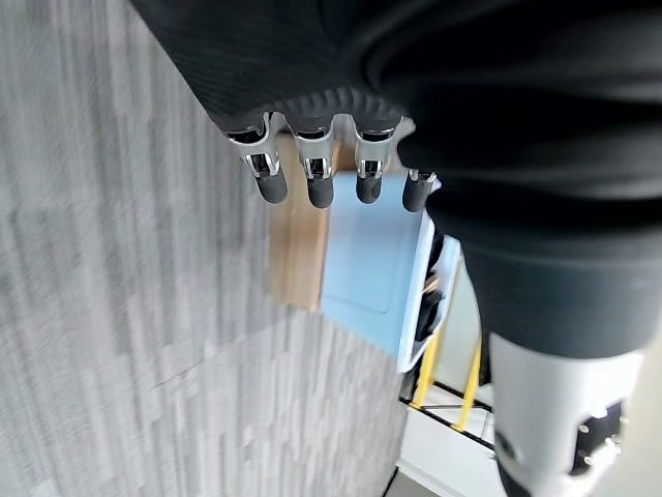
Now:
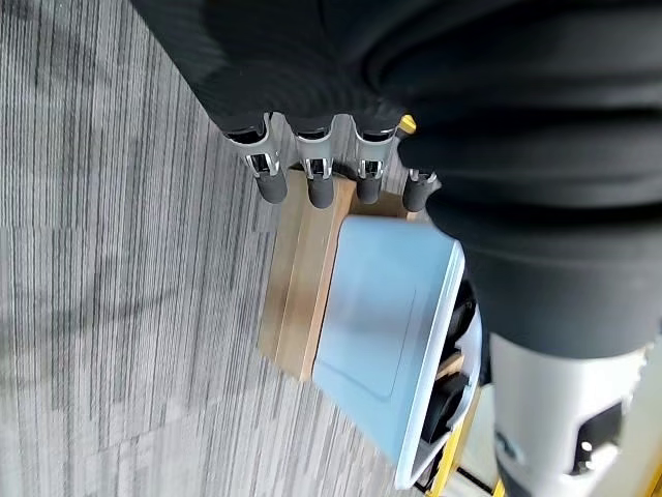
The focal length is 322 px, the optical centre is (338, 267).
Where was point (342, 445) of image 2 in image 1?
[341, 369]
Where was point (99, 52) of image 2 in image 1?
[112, 43]
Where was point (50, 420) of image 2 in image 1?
[118, 363]
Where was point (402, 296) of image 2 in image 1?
[388, 232]
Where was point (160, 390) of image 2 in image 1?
[197, 333]
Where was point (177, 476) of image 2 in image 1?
[218, 402]
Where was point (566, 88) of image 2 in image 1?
on the gripper
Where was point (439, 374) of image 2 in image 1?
[420, 291]
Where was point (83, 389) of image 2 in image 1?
[140, 337]
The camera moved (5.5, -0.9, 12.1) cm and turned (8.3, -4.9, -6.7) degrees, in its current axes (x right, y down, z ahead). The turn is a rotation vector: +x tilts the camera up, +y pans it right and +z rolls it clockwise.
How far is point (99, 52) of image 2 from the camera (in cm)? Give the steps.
Same point in image 1: (112, 43)
Lens distortion: small
Corrected for the turn = (112, 43) rotated by (-8.3, 4.9, 6.7) degrees = (189, 95)
Shift in x = 189 − 99 = 90 px
Pixels from centre = 189 − 338 = -149 px
Depth = (focal length × move right − pixels from centre × move ahead) ÷ shift = (322 × 5.5 − (-149) × 12.1) ÷ 90 = (1771 − (-1802.9)) ÷ 90 = 3573.9 ÷ 90 = 39.7 cm
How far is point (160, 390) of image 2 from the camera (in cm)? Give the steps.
Same point in image 1: (197, 333)
Lens distortion: small
Corrected for the turn = (197, 333) rotated by (-8.3, 4.9, 6.7) degrees = (215, 364)
Shift in x = 215 − 160 = 55 px
Pixels from centre = 215 − 338 = -123 px
Depth = (focal length × move right − pixels from centre × move ahead) ÷ shift = (322 × 5.5 − (-123) × 12.1) ÷ 55 = (1771 − (-1488.3)) ÷ 55 = 3259.3 ÷ 55 = 59.3 cm
